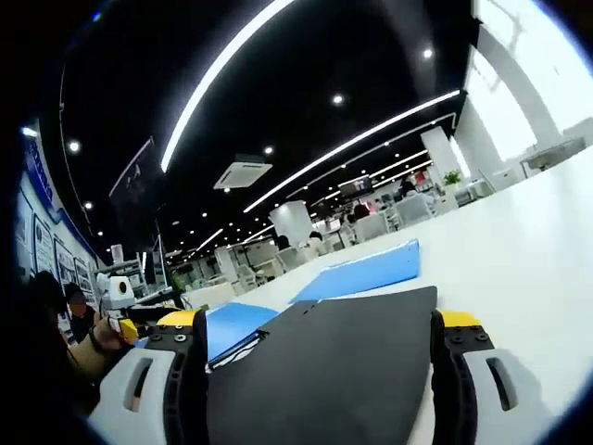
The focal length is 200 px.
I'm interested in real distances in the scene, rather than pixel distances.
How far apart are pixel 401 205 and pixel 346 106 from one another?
6.767 feet

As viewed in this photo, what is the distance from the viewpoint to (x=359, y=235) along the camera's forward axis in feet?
8.717

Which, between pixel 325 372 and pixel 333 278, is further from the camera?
pixel 333 278

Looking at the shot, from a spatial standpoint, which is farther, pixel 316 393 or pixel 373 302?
pixel 373 302

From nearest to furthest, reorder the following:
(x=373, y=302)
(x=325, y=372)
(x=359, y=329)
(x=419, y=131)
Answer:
(x=325, y=372), (x=359, y=329), (x=373, y=302), (x=419, y=131)

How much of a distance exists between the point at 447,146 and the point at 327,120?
12.855ft

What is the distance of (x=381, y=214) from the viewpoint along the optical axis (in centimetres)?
255.2

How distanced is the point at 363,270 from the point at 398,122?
4.924 m

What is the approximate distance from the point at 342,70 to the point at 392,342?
3115mm

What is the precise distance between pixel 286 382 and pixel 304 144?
4.177 meters

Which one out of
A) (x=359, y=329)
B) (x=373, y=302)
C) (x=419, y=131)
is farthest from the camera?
(x=419, y=131)

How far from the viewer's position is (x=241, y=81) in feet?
5.858

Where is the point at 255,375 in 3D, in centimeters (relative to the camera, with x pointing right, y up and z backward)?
(-6.5, -15.8, -15.4)

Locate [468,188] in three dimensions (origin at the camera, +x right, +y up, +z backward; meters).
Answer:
(2.573, 0.625, -2.564)

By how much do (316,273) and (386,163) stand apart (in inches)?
230.30

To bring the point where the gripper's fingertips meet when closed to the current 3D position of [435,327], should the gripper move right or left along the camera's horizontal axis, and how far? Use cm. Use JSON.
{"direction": "right", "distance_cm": 5.3}

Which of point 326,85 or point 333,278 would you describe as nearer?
point 333,278

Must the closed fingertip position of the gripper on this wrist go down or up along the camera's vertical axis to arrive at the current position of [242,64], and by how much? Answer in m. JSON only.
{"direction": "up", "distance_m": 1.885}

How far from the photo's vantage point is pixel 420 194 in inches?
93.10

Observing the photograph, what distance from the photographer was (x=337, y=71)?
2.179m

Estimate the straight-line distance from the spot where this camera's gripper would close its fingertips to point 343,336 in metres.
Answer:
0.099

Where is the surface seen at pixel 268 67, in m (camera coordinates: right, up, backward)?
(-0.587, 1.910, -1.742)

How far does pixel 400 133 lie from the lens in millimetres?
4674

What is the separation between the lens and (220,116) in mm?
2198

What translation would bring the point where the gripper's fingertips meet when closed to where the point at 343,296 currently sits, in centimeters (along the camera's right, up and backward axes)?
(4.2, -8.8, -25.0)

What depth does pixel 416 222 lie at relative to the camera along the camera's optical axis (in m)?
2.476

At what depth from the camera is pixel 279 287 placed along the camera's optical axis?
72.5 cm
